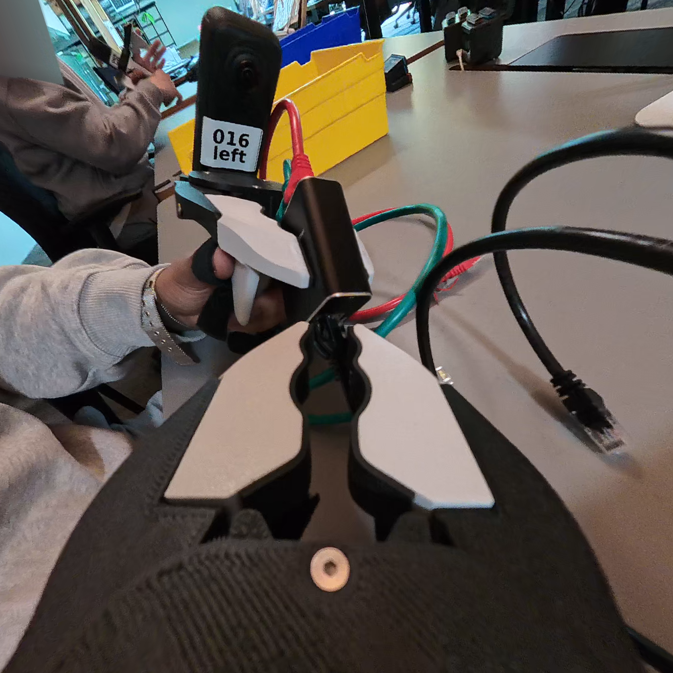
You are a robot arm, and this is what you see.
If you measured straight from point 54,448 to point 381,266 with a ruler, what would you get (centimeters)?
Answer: ~31.0 cm
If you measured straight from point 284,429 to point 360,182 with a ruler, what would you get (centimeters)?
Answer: ~40.1 cm
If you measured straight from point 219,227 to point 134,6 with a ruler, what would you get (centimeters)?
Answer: ~690.4 cm
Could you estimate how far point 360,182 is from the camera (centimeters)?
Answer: ~41.4 cm
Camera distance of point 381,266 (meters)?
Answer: ~0.291 m
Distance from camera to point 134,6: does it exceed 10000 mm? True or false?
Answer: false
